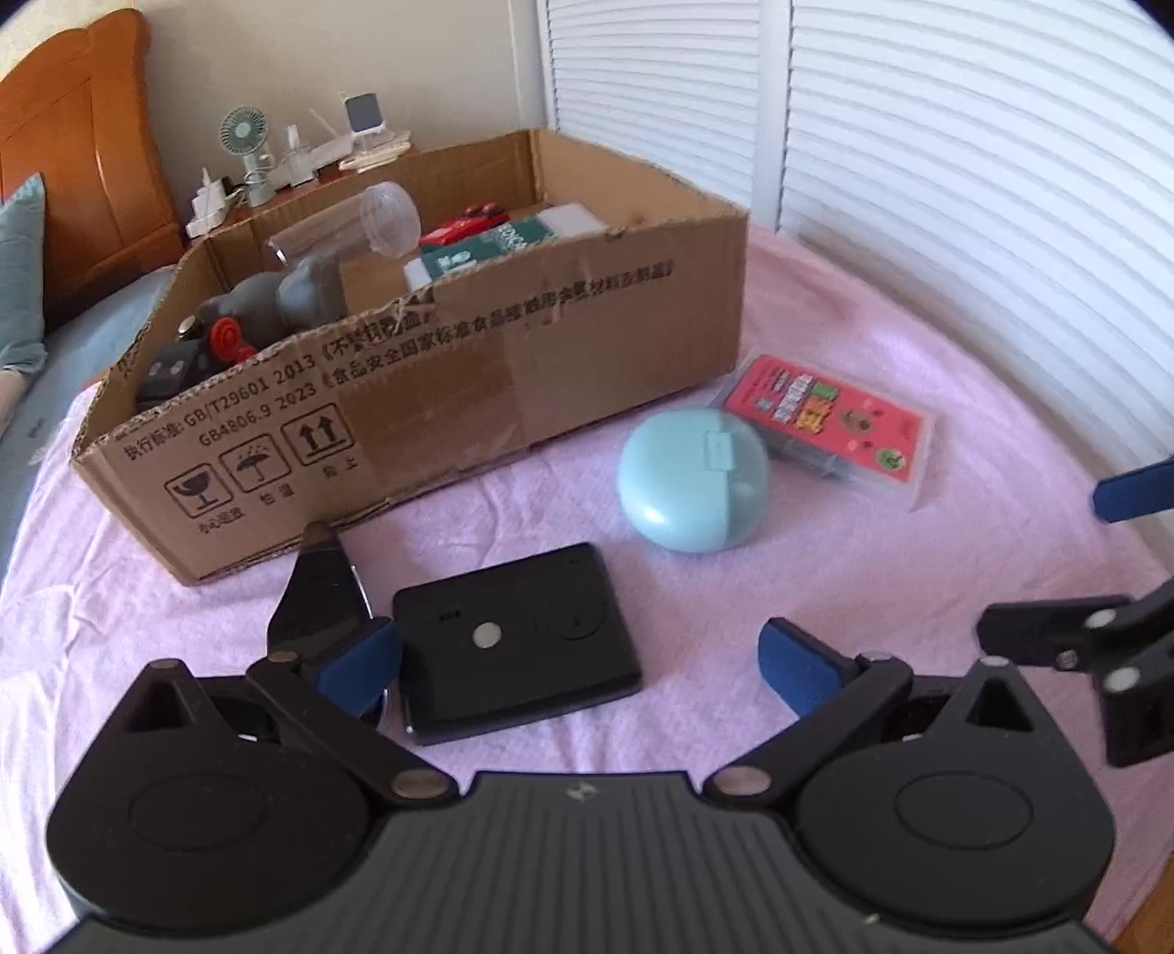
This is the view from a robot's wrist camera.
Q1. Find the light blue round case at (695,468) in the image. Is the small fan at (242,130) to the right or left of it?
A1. left

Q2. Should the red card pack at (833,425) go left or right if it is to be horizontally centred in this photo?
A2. left

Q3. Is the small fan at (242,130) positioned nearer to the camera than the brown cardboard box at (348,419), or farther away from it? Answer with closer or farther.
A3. farther

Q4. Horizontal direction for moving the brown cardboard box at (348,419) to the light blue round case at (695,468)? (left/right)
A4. right

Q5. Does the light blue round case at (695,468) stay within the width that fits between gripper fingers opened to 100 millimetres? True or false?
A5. true

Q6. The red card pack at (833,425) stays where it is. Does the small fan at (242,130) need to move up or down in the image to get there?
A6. down

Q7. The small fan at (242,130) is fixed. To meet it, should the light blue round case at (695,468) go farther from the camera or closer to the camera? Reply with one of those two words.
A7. farther

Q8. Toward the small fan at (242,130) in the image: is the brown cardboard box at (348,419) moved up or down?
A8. up

